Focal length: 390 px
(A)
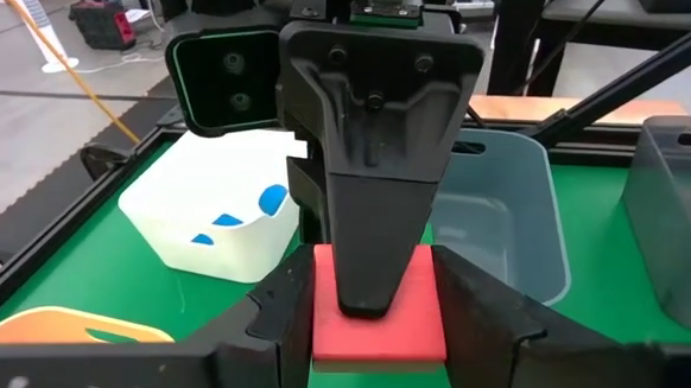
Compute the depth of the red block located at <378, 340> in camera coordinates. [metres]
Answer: about 0.085 m
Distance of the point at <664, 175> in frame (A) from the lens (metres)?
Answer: about 0.312 m
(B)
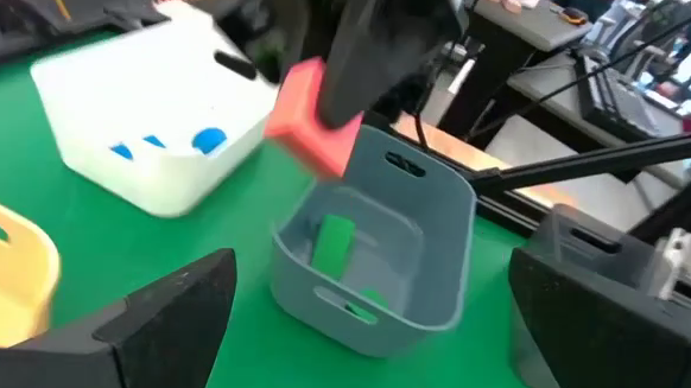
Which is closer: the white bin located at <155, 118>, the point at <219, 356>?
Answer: the point at <219, 356>
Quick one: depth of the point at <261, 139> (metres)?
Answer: about 0.431 m
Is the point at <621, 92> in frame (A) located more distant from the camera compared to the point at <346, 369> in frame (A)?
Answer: yes
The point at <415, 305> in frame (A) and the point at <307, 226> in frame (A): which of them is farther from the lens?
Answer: the point at <307, 226> in frame (A)
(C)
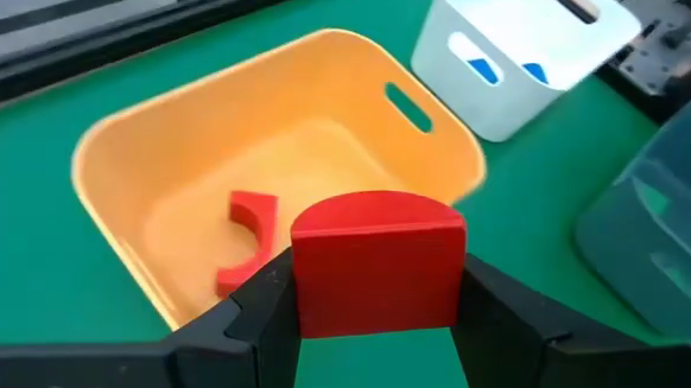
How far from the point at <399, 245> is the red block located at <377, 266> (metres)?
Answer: about 0.007 m
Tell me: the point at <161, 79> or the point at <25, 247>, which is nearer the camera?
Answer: the point at <25, 247>
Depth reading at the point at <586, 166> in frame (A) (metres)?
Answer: about 0.444 m
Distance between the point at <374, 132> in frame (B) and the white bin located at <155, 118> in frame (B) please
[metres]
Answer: about 0.226 m
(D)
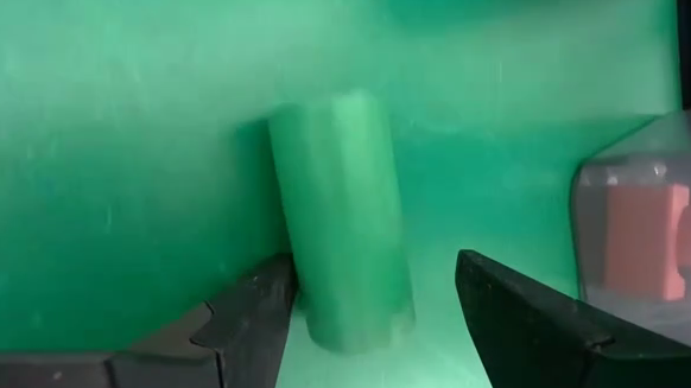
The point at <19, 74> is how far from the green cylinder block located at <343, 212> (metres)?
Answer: about 0.069 m
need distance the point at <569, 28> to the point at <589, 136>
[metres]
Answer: about 0.056 m
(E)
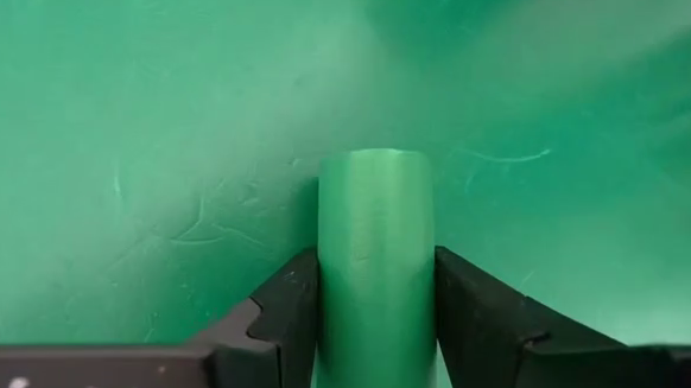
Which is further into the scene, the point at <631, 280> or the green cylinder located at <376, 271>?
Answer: the point at <631, 280>
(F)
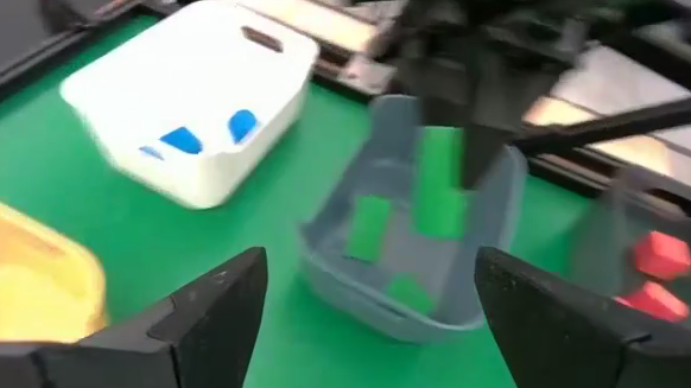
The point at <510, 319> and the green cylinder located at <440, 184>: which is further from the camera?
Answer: the green cylinder located at <440, 184>
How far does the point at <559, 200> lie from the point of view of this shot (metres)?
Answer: about 0.433 m
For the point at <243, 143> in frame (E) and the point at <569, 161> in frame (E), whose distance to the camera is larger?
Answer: the point at <569, 161> in frame (E)
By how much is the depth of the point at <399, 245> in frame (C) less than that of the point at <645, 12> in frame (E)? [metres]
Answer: 0.084 m
